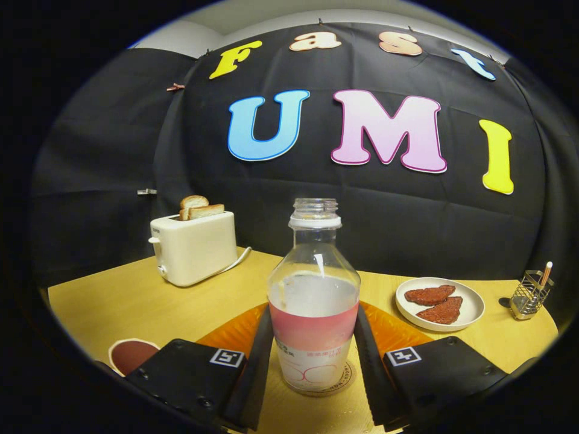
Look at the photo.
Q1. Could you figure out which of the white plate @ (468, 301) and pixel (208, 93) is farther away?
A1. pixel (208, 93)

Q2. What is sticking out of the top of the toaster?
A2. slices of bread

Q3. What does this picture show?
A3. A fisheye view of a black gripper around a plastic bottle on a wooden table, with other kitchen items around it and colourful letters on a black cloth behind.

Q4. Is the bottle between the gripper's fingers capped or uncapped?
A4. The bottle is uncapped.

